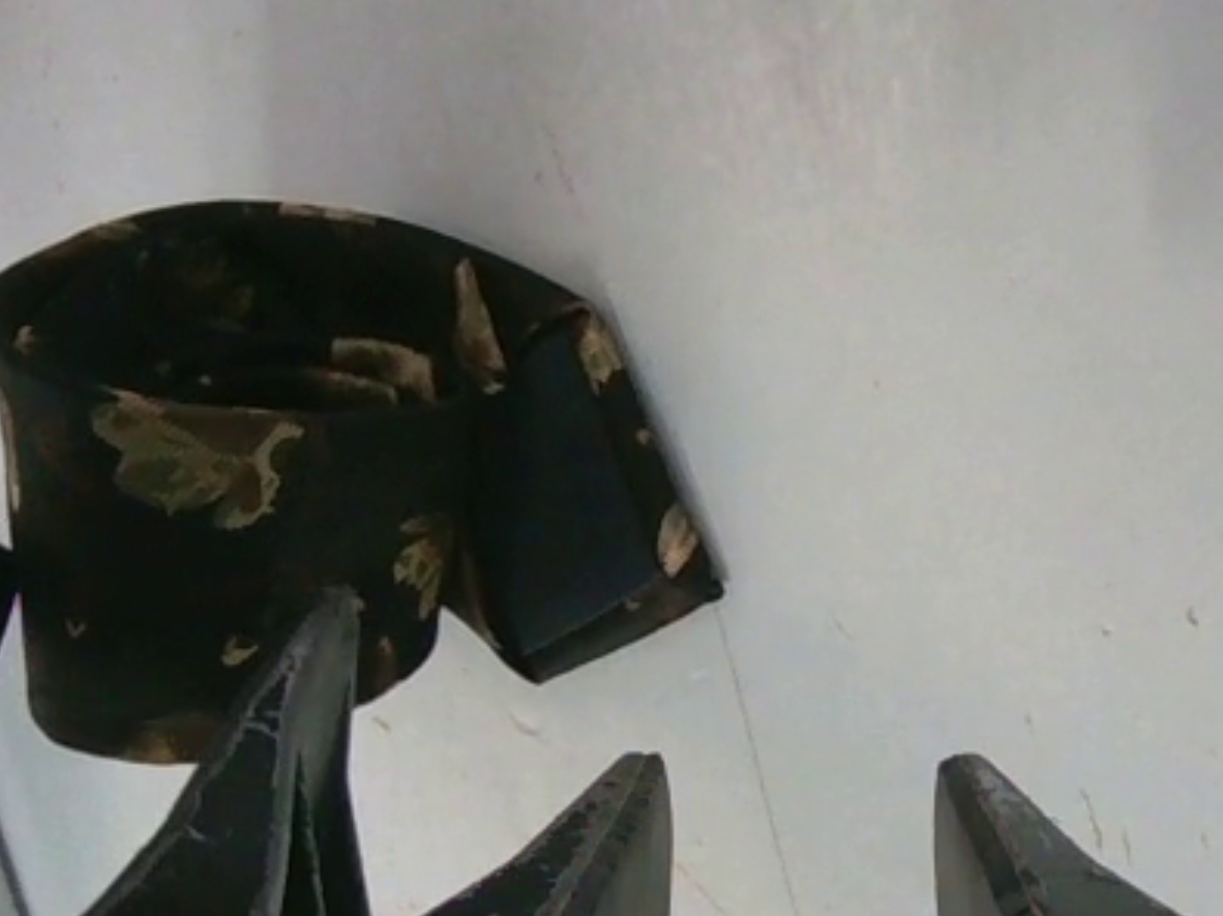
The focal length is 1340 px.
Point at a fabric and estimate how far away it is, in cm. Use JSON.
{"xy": [367, 367], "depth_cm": 25.3}
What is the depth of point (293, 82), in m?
0.278
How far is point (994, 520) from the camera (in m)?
0.204
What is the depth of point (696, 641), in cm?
25.1
